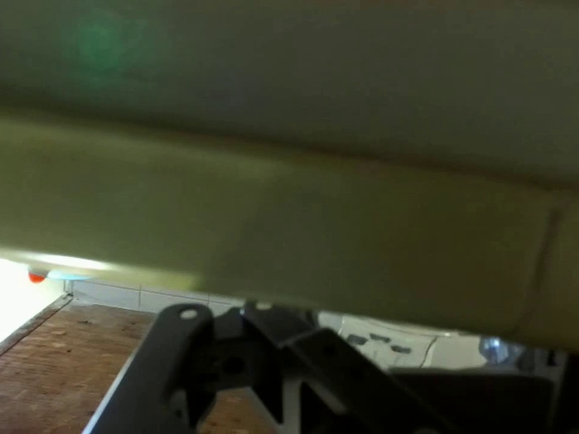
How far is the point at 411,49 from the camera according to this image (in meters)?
0.06

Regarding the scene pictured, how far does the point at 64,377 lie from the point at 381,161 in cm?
60.3

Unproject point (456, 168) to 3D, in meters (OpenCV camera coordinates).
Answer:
(0.025, -0.007, 0.066)

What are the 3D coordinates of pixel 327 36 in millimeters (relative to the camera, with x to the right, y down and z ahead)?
(5, -26, 62)

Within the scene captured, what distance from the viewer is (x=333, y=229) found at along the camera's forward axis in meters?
0.07

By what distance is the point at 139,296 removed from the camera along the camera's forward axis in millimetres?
722

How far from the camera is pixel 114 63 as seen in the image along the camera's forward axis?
67mm

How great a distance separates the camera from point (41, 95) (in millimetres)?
70

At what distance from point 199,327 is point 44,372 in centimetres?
55.6

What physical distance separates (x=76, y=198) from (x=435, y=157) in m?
0.06

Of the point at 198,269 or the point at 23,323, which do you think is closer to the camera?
the point at 198,269

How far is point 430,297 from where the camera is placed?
68mm

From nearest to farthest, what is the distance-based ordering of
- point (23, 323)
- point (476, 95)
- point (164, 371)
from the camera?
1. point (476, 95)
2. point (164, 371)
3. point (23, 323)

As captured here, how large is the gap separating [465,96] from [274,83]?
0.091ft

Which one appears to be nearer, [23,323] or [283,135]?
[283,135]

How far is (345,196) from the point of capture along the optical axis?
0.07 m

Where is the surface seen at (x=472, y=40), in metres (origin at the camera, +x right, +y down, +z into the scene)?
(0.025, -0.025, 0.060)

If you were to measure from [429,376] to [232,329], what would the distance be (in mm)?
51

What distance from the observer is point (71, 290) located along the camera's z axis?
736 millimetres

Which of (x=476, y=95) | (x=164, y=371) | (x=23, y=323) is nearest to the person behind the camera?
(x=476, y=95)

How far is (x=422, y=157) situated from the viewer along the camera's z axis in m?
0.07

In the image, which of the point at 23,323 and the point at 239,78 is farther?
the point at 23,323
